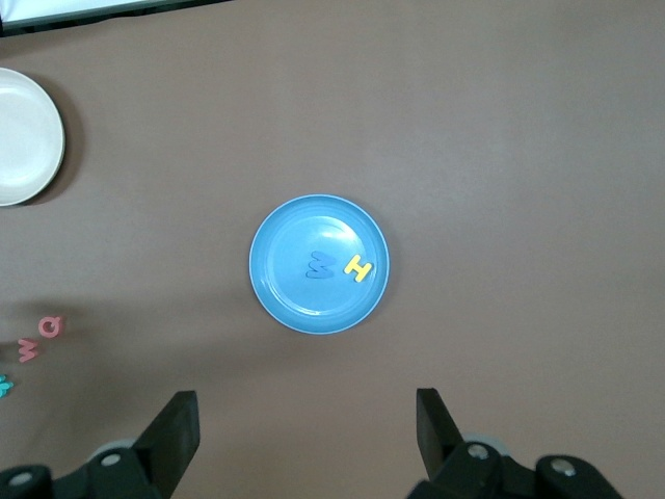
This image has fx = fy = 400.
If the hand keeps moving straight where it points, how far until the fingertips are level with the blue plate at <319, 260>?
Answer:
421 millimetres.
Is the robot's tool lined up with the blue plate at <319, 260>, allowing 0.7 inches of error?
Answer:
Yep.
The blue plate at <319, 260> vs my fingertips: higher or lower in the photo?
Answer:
Higher.
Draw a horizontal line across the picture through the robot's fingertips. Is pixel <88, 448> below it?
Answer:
Yep.
